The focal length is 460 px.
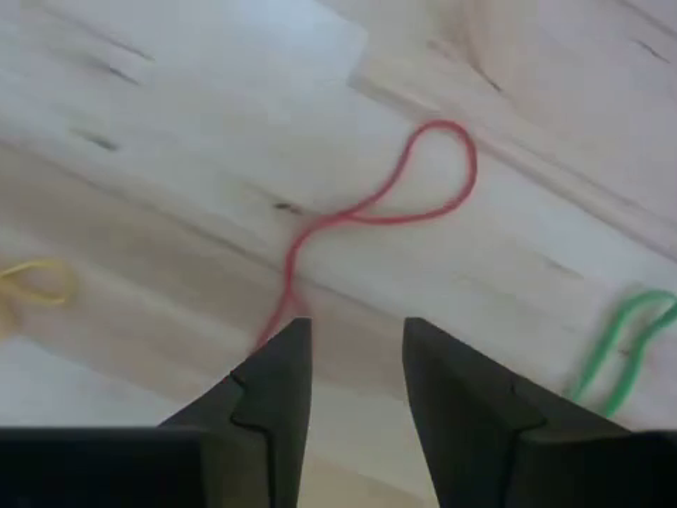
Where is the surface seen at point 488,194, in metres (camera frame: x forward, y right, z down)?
(0.192, 0.062, -0.025)

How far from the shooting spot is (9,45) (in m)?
0.161

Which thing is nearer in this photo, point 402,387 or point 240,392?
point 240,392

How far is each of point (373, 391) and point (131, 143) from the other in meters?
0.149

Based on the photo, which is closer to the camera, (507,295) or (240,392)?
(240,392)

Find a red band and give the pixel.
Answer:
[373, 212]

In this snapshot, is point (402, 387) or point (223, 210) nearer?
point (223, 210)

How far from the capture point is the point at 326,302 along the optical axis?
0.653 feet

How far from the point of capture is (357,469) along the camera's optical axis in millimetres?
224

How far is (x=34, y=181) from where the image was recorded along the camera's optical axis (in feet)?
0.573

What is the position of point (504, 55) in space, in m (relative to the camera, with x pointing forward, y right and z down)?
(0.178, 0.063, -0.076)

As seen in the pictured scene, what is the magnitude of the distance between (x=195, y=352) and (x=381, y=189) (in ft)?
0.353

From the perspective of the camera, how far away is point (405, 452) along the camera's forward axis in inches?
8.79

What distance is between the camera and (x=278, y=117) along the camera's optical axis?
0.177 metres

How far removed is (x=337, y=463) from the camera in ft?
0.728

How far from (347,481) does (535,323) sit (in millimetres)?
118

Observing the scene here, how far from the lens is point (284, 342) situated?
0.089 metres

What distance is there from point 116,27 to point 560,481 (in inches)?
7.42
